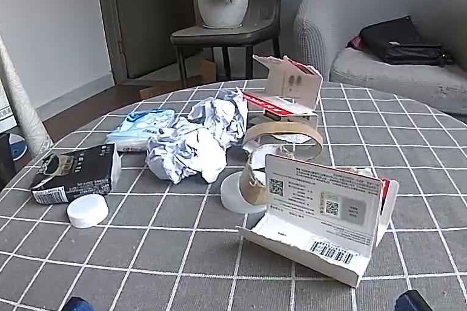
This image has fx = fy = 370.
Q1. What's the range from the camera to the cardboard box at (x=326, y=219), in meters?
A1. Somewhere near 0.216 meters.

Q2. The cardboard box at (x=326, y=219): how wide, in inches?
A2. The cardboard box at (x=326, y=219): about 3.0 inches.

